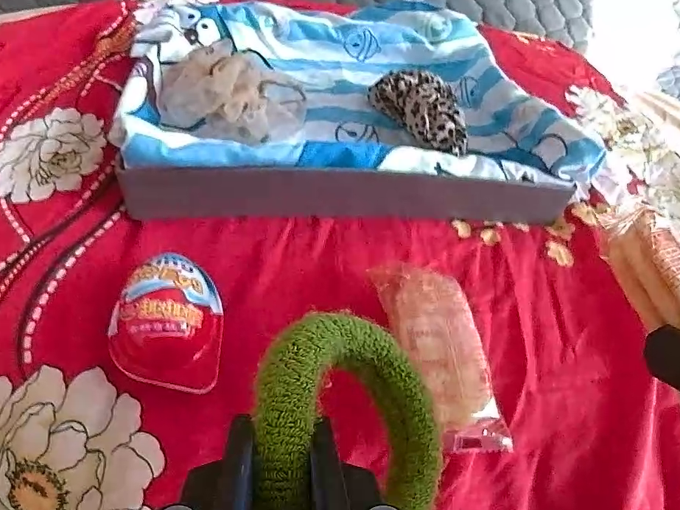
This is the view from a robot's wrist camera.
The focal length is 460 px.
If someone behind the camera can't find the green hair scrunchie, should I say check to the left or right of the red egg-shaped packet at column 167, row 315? Right.
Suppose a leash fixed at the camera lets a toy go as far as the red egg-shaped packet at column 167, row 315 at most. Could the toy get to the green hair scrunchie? Yes.
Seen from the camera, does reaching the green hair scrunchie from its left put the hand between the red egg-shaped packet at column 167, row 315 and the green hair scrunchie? Yes.
